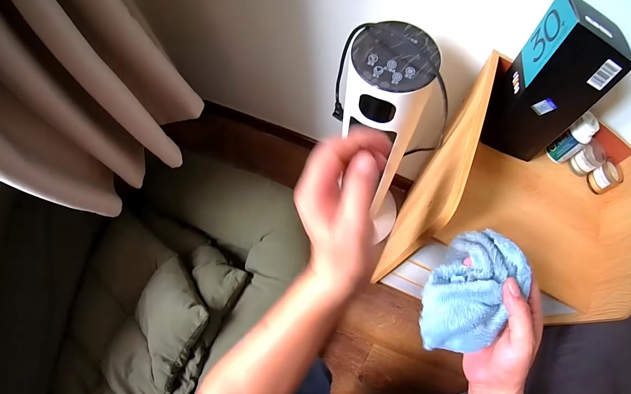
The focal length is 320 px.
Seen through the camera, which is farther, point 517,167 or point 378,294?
point 378,294

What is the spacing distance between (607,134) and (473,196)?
11.21 inches

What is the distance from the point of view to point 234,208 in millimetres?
736

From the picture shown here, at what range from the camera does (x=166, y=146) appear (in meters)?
0.585

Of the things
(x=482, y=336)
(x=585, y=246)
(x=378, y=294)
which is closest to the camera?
(x=482, y=336)

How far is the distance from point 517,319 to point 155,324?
672 millimetres

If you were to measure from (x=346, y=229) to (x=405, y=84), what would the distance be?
225 mm

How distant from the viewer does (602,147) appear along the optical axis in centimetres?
36.2

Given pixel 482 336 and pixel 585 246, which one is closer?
pixel 482 336

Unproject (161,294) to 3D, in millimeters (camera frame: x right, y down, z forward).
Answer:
(-350, 205, 620)

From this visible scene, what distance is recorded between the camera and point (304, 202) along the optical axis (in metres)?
0.256

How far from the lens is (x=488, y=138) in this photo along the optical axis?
1.348ft

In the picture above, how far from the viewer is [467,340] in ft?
0.800

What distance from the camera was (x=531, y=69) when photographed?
288 millimetres

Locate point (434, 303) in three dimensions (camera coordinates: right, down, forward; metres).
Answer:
(0.108, 0.097, 0.262)

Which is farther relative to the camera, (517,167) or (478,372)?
(517,167)

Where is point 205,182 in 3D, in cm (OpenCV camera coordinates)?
(-29.1, -4.2, 79.7)

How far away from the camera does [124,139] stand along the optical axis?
606 millimetres

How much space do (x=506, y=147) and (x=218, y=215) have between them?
62.6cm

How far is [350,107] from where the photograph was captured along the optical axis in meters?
0.472

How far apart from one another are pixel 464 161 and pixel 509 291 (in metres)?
0.145

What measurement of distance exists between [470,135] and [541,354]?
0.408 meters

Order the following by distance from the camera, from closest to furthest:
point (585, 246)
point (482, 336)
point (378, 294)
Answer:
1. point (482, 336)
2. point (585, 246)
3. point (378, 294)
